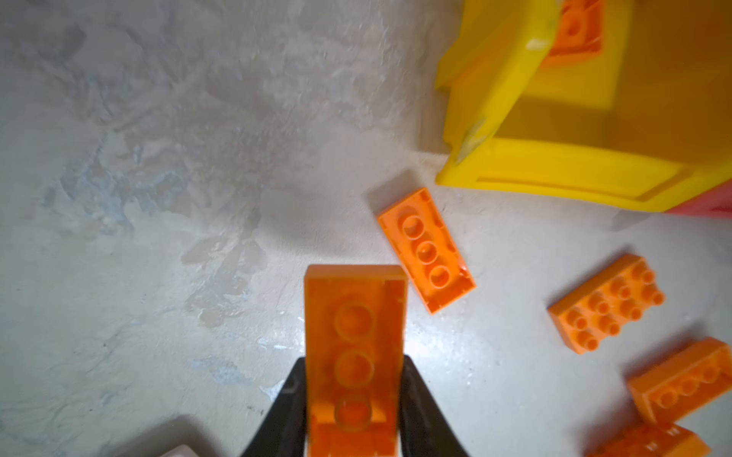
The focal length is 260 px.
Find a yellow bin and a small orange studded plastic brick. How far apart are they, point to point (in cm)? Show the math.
Yellow bin: at (611, 129), depth ≈ 15.2 cm
Small orange studded plastic brick: at (415, 230), depth ≈ 14.8 cm
Difference in the image plane ≈ 13.0 cm
Depth difference = 15.2 - 14.8 = 0.4 cm
Total distance = √(difference in the image plane² + depth difference²) = √(13.0² + 0.4²) = 13.0 cm
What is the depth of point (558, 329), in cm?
17.0
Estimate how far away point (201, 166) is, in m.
0.145
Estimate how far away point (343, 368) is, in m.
0.080
